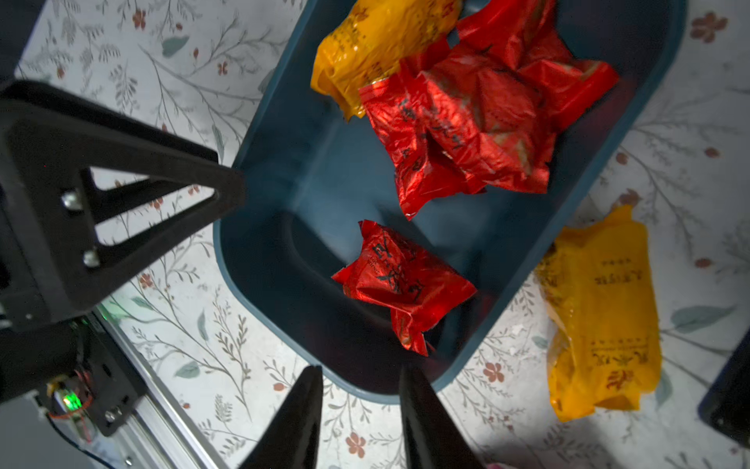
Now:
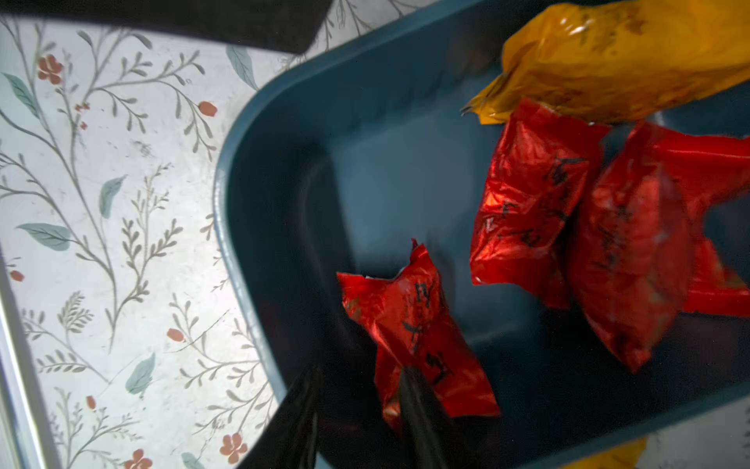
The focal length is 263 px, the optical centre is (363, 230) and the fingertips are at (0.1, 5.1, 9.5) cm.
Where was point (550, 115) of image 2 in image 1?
[383, 83]
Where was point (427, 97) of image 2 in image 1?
[318, 132]
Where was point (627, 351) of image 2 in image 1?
[527, 182]
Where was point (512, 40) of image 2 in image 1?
[314, 78]
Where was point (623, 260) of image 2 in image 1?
[460, 133]
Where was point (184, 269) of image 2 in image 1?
[260, 341]
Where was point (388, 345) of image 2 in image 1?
[373, 298]
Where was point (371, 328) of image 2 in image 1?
[358, 295]
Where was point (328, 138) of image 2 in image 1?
[281, 203]
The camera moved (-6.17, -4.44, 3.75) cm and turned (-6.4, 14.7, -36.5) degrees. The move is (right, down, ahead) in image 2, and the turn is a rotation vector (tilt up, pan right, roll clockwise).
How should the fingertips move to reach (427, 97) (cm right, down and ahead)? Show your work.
In image 1: (318, 132)
Lens distortion: small
Without the rotation = (318, 132) rotated by (6.4, -14.7, 36.5) degrees = (331, 63)
Shift in x = 331 − 427 = -96 px
Pixels from centre = 331 − 363 = -32 px
Depth = (focal length × move right − pixels from centre × move ahead) / shift = (263 × (-6.17) − (-32) × 3.75) / (-96) = (-1622.71 − (-120)) / (-96) = -1502.71 / (-96) = 15.7 cm
Right of the camera ≈ 3.8 cm
Down from the camera ≈ -7.3 cm
From the fingertips = (right, down, depth) − fingertips = (3.8, -7.3, 15.7) − (0.1, 5.1, 9.5) = (3.7, -12.4, 6.2) cm
Between the fingers? no
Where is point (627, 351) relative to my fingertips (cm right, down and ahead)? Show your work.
In image 1: (527, 182)
Lens distortion: small
Without the rotation = (527, 182) rotated by (6.4, -14.7, 36.5) degrees = (454, 237)
Shift in x = 454 − 627 = -173 px
Pixels from centre = 454 − 363 = 91 px
Depth = (focal length × move right − pixels from centre × move ahead) / shift = (263 × (-6.17) − 91 × 3.75) / (-173) = (-1622.71 − 341.25) / (-173) = -1963.96 / (-173) = 11.4 cm
Right of the camera ≈ 11.5 cm
Down from the camera ≈ 4.9 cm
From the fingertips = (right, down, depth) − fingertips = (11.5, 4.9, 11.4) − (0.1, 5.1, 9.5) = (11.4, -0.2, 1.9) cm
Between the fingers? no
